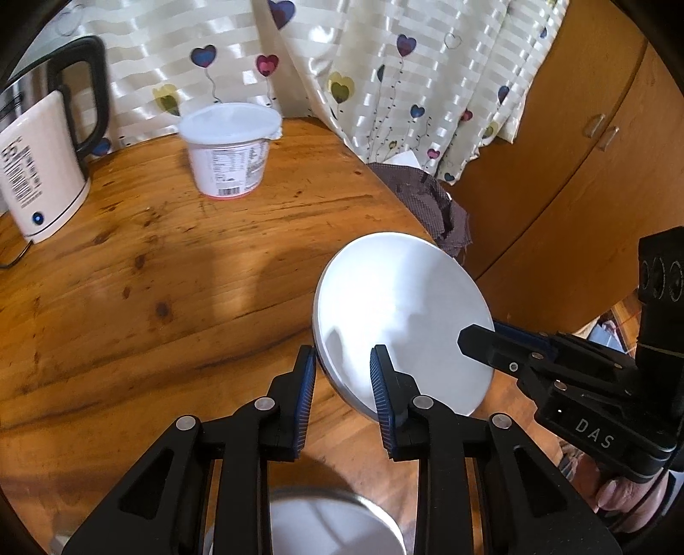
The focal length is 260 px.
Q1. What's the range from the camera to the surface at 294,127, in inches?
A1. 16.7 inches.

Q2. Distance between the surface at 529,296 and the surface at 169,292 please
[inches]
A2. 39.9 inches.

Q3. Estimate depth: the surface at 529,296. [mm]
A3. 772 millimetres.

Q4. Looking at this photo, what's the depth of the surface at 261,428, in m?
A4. 0.070 metres.

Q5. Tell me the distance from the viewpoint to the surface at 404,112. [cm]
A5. 63.0 centimetres.

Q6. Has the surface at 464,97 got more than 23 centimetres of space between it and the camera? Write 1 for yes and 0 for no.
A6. 1

